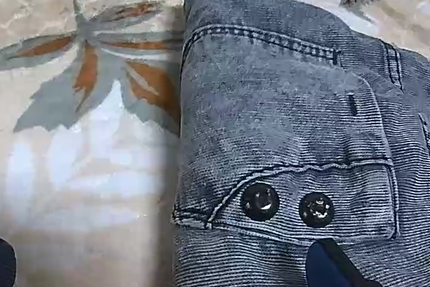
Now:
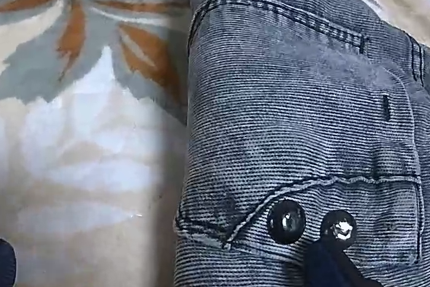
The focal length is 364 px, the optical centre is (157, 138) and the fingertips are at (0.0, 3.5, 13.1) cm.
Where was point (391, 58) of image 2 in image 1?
[367, 66]
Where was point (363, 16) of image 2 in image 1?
[334, 33]
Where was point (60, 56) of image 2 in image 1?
[77, 90]
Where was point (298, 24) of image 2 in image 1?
[272, 45]
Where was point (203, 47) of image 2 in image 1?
[189, 72]
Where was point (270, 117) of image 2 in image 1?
[242, 120]
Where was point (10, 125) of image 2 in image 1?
[37, 147]
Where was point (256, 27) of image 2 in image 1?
[232, 50]
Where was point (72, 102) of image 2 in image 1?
[88, 127]
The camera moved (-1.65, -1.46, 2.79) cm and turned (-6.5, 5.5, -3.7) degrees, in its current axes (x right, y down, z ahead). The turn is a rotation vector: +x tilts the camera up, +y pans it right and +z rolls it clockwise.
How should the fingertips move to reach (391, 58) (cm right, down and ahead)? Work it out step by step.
Match in image 1: (367, 66)
Lens distortion: too large to triangulate
Depth by eye ≈ 16.7 cm
Right of the camera ≈ 12.9 cm
Down from the camera ≈ -4.4 cm
Offset = (right, down, depth) - fingertips = (12.9, -4.4, 16.7) - (0.0, 3.5, 13.1) = (12.9, -7.9, 3.6) cm
Between the fingers? no
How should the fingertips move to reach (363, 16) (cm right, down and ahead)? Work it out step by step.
Match in image 1: (334, 33)
Lens distortion: too large to triangulate
Depth by eye ≈ 16.4 cm
Right of the camera ≈ 11.0 cm
Down from the camera ≈ -6.5 cm
Offset = (right, down, depth) - fingertips = (11.0, -6.5, 16.4) - (0.0, 3.5, 13.1) = (11.0, -10.0, 3.3) cm
Between the fingers? no
